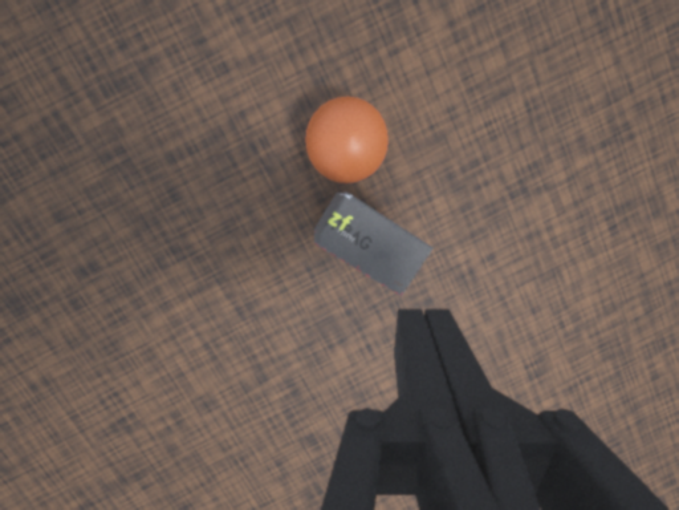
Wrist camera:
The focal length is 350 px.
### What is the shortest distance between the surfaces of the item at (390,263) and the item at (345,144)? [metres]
0.005

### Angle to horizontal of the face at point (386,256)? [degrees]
0

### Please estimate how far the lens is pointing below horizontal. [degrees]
79

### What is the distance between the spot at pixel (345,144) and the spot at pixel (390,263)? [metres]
0.056

